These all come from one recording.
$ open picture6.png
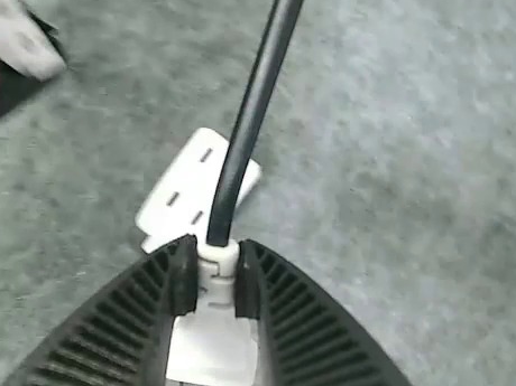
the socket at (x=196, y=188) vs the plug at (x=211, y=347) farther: the socket
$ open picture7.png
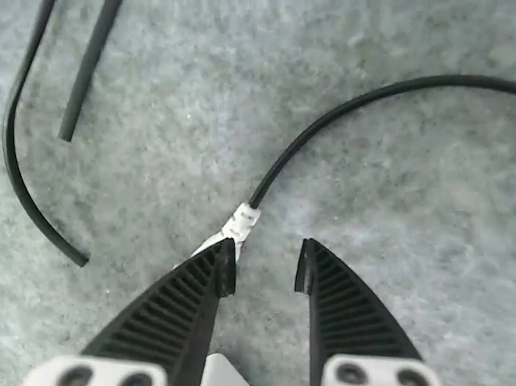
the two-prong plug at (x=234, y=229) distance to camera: 14.1 cm
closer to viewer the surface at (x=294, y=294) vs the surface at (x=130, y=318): the surface at (x=130, y=318)
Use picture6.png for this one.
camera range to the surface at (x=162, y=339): 9.9 cm
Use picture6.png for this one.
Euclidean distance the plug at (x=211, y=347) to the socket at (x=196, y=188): 7.9 cm
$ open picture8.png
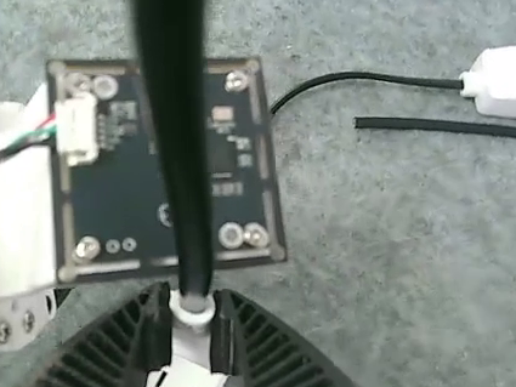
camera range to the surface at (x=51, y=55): 25.7 cm
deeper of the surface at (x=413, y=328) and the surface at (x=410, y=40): the surface at (x=410, y=40)
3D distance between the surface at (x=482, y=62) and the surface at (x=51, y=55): 20.1 cm
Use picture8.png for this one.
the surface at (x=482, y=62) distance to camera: 25.7 cm
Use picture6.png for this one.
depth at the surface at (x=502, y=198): 21.9 cm
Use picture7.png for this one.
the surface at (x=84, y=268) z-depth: 17.0 cm
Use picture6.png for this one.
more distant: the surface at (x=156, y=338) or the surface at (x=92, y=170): the surface at (x=92, y=170)
